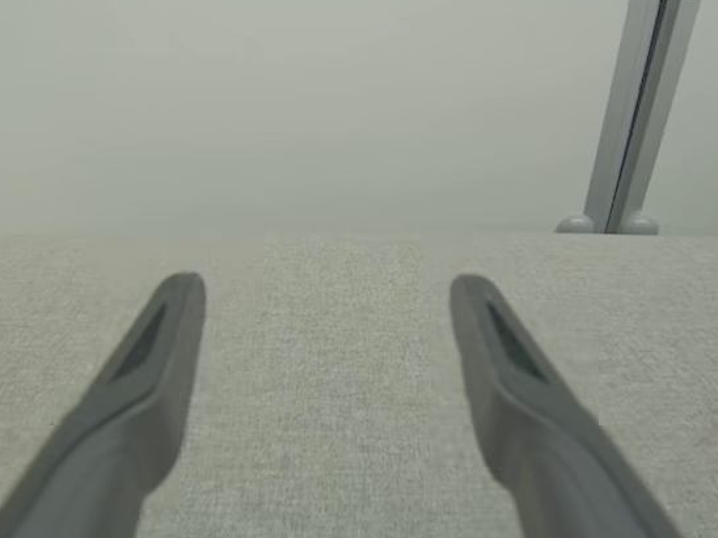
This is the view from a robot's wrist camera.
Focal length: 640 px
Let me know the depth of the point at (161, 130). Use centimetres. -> 65.9 cm, roughly.
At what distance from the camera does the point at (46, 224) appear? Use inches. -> Somewhere near 27.9 in.
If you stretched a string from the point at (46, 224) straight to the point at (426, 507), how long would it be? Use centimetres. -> Around 63.4 cm.
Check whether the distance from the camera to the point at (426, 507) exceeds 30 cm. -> No
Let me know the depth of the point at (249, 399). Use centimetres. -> Close to 25.8 cm.
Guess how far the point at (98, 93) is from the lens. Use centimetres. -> I'd say 63.9 cm.
